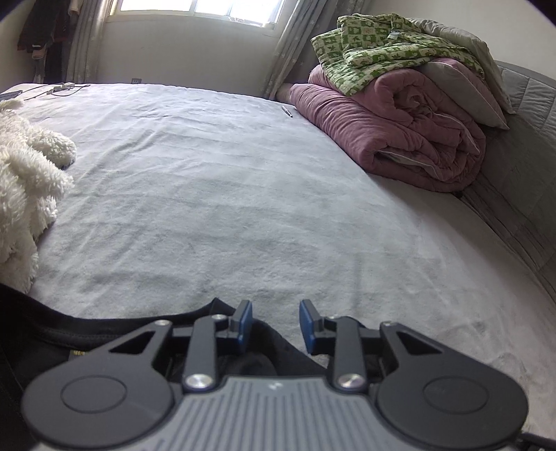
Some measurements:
Seen from the camera, of the grey pillow at (462, 69) and the green checked blanket at (389, 49) the further one is the green checked blanket.
Out of the pale bedsheet at (226, 191) and the rolled pink duvet at (400, 128), closest to the camera is the pale bedsheet.
Pixel (201, 175) has a depth from the camera of 33 centimetres.
Measured from the camera, the farther of pixel (420, 287) and pixel (271, 192) is pixel (271, 192).
The distance from the camera to pixel (305, 287) is 23 centimetres.
The real-world distance between the green checked blanket at (389, 49) and the grey pillow at (462, 69) is approximately 21 centimetres.
When pixel (125, 306) and pixel (312, 24) are compared by distance to the camera, the closer is pixel (125, 306).
